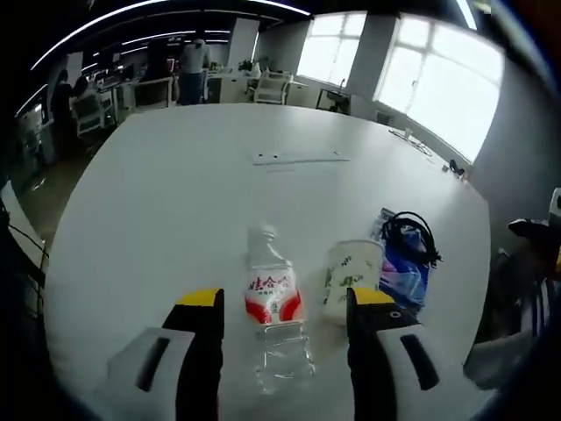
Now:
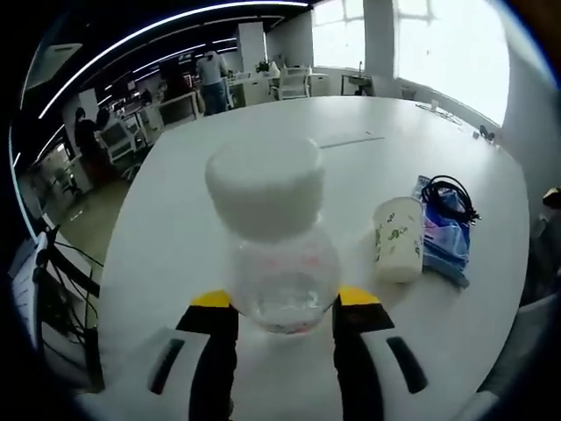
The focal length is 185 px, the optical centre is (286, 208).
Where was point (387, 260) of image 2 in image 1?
[334, 307]
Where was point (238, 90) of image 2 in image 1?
[216, 84]
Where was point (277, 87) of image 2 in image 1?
[254, 88]
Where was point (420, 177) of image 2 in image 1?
[383, 210]
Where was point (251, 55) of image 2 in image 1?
[238, 51]
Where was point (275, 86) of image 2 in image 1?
[253, 87]
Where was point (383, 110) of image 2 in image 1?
[355, 131]
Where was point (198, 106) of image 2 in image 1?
[172, 93]
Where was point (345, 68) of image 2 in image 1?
[327, 83]
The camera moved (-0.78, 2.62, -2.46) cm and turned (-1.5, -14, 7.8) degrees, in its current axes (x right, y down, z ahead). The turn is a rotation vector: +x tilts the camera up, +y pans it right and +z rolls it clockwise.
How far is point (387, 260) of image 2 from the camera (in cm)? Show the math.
Match in image 1: (334, 307)
Lens distortion: too large to triangulate
Estimated depth ≈ 15.6 cm
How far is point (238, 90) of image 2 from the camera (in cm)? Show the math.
Match in image 1: (216, 84)
Lens distortion: too large to triangulate
Estimated depth ≈ 253.9 cm
